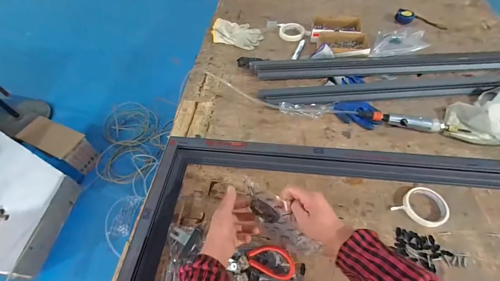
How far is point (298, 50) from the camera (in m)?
0.945
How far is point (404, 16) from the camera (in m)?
1.012
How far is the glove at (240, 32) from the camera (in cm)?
101.2
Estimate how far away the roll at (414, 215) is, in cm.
58.2
